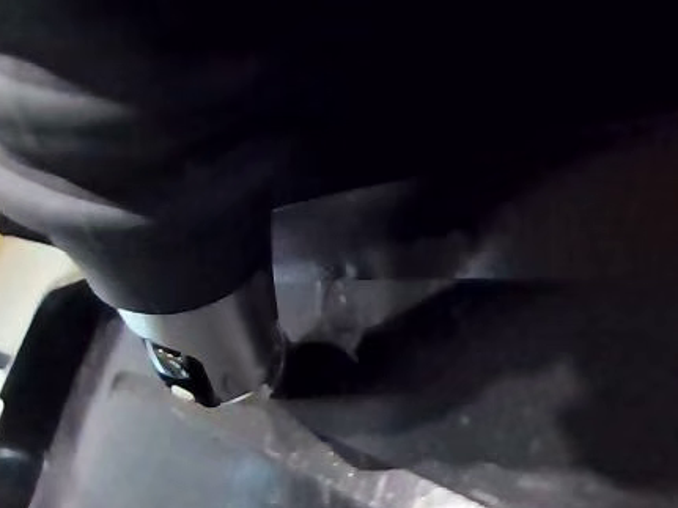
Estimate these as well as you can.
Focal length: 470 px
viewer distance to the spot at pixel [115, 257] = 0.07 meters.
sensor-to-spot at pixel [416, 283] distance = 0.09 meters.
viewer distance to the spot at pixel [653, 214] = 0.06 meters.
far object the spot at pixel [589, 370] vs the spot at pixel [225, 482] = The spot at pixel [225, 482].
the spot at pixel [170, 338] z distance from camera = 0.08 meters.
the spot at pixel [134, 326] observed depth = 0.08 meters.
